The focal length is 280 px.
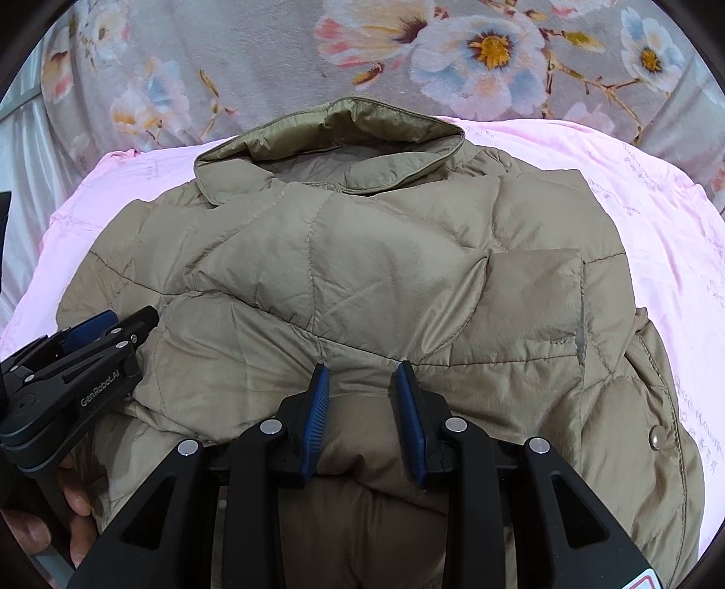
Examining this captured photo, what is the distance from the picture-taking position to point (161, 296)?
0.156 m

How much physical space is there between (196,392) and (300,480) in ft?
0.242

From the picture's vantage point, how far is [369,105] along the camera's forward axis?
0.631 feet

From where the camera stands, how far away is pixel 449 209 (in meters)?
0.161

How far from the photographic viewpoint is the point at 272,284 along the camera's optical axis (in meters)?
0.124

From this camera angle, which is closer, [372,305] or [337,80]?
[372,305]

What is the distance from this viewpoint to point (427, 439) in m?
0.071

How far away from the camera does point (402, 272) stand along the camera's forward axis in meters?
0.122

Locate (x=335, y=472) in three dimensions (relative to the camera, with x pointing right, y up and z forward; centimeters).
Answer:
(-1.1, -6.5, 9.4)

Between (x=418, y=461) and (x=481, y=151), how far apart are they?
0.259m

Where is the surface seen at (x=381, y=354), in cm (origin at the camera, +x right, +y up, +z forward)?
(0.8, -2.2, 12.1)

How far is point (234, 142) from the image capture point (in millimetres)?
227

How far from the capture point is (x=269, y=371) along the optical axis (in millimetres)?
117

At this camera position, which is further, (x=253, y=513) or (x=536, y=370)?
(x=536, y=370)

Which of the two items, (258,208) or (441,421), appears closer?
(441,421)

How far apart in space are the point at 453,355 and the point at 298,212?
0.099 metres

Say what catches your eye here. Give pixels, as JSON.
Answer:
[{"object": "metal snap", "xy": [655, 436]}]

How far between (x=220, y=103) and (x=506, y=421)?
1.922 ft
